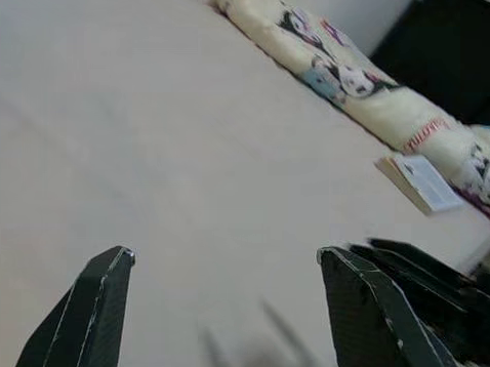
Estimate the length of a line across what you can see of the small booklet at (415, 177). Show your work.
Actual span ≈ 14.2 cm
Edge pixels: (393, 155), (448, 210)
Apparent span = sqrt((448 - 393)^2 + (210 - 155)^2) = 78 px
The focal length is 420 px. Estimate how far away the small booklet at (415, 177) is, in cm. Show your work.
Distance from the camera = focal length * actual span / apparent span = 420 * 14.2 / 78 = 76.5 cm
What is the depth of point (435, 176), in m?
0.835
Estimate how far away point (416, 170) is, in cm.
81.7
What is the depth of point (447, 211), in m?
0.786
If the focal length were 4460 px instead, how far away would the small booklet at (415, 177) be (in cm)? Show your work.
Distance from the camera = focal length * actual span / apparent span = 4460 * 14.2 / 78 = 811.9 cm
